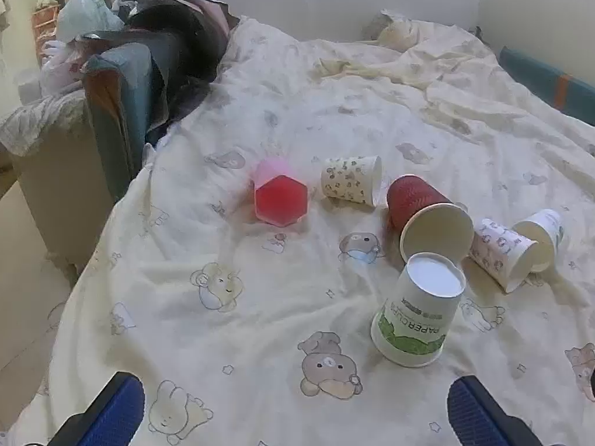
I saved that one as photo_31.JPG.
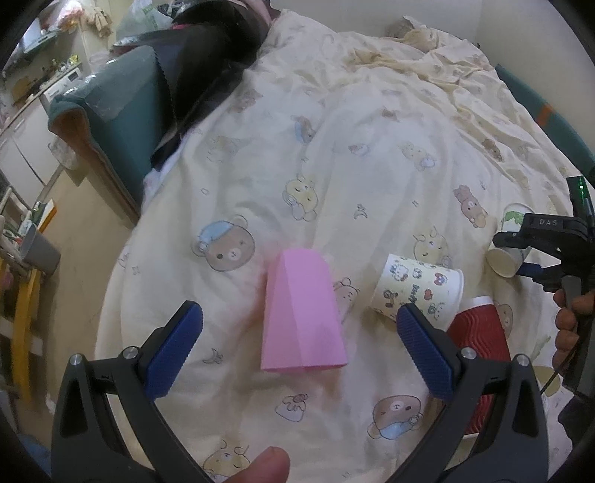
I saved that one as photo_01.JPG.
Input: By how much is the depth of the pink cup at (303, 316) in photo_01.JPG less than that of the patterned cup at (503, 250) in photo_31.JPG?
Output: 19.7 cm
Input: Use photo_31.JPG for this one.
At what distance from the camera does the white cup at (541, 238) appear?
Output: About 35.8 cm
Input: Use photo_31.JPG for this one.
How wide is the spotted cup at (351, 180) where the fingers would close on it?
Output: About 7.4 cm
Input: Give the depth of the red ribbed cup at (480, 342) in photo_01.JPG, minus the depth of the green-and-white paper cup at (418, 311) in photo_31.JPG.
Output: -13.1 cm
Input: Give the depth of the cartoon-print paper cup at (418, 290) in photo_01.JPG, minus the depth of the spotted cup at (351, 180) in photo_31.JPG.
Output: -28.1 cm
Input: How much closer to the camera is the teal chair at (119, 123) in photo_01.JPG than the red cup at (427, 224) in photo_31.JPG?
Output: 17.0 cm
